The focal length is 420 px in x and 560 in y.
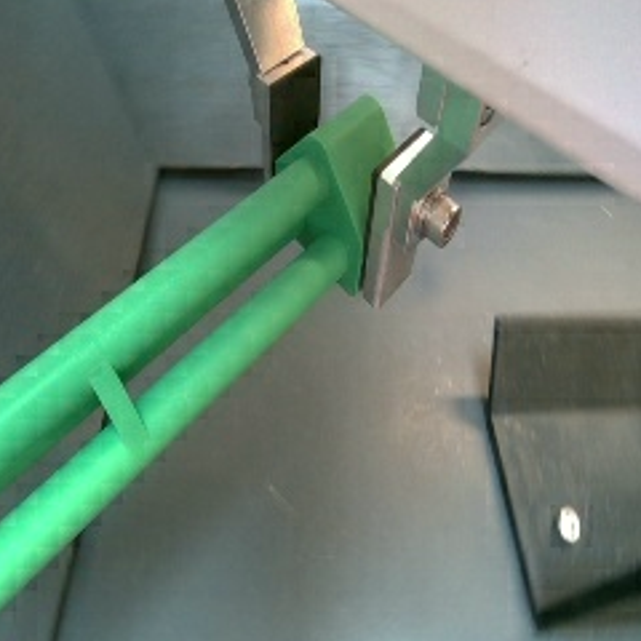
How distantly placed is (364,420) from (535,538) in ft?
0.297

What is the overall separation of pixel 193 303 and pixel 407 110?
24.6 cm

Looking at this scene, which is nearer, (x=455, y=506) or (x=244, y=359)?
(x=244, y=359)

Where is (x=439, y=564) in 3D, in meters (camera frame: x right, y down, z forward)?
(0.056, 0.086, 0.198)

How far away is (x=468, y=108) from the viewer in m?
0.103

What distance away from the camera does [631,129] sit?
0.187ft

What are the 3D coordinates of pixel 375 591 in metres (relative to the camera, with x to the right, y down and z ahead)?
(0.025, 0.093, 0.191)

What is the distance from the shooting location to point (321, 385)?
0.236 metres

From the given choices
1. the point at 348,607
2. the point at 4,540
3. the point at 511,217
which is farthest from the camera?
the point at 511,217

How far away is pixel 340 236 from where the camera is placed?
133 millimetres

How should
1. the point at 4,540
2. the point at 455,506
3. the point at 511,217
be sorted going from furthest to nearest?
the point at 511,217 → the point at 455,506 → the point at 4,540

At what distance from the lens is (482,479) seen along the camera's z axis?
21.9cm

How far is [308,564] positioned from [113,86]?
0.261 metres

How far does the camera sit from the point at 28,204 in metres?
0.207

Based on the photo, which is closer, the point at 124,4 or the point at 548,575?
the point at 548,575

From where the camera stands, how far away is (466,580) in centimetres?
19.6

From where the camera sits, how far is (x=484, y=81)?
0.221ft

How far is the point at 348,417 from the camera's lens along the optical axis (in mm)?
229

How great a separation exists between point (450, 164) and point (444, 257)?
0.583 feet

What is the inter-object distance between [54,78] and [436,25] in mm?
258

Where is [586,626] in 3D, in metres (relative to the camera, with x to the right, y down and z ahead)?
(0.119, 0.103, 0.190)

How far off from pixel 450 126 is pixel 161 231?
22.2cm

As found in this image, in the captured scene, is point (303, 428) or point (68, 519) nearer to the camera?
point (68, 519)
